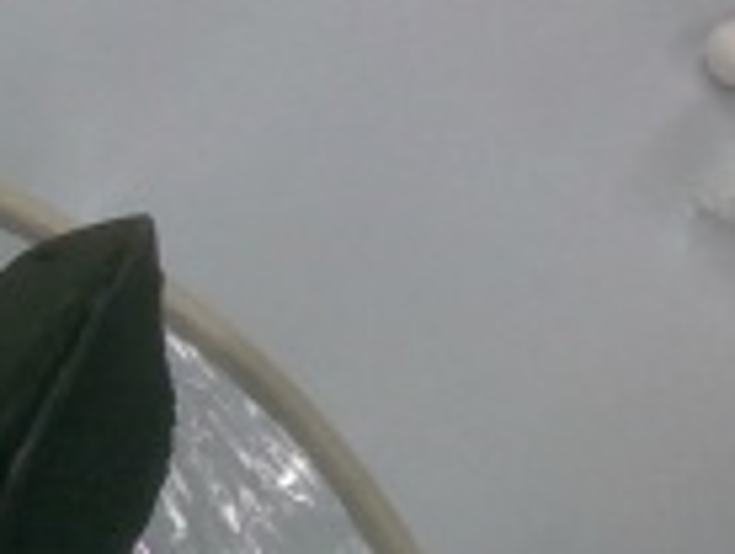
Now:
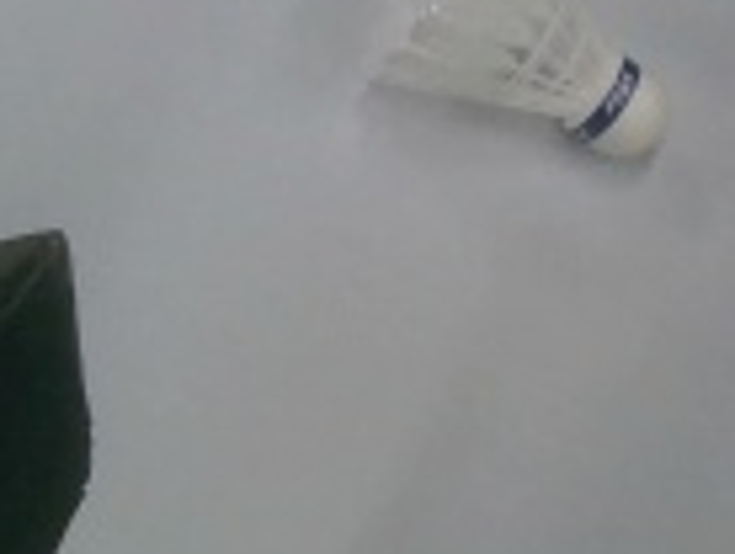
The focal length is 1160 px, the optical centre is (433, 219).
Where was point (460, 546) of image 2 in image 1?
out of view
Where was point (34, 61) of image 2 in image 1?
[463, 143]
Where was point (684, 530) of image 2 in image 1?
out of view
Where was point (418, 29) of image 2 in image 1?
out of view
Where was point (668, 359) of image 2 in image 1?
out of view
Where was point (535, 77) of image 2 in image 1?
out of view
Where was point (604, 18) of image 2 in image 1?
out of view
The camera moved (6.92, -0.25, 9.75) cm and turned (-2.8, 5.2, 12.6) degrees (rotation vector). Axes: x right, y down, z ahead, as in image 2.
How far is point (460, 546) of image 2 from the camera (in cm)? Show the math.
In image 1: out of view, so can't triangulate
Depth: about 27.1 cm
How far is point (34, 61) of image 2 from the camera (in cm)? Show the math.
In image 1: (463, 143)
Lens distortion: small
With the camera's turn undone = (463, 143) rotated by (2.8, -5.2, -12.6) degrees = (335, 93)
Disparity in x = 335 - 34 = 301 px
Pixels from centre = 335 - 433 = -98 px
Depth = (focal length * move right - pixels from centre * move ahead) / disparity = (1160 * 6.92 - (-98) * 9.75) / 301 = (8027.2 - (-955.5)) / 301 = 8982.7 / 301 = 29.8 cm
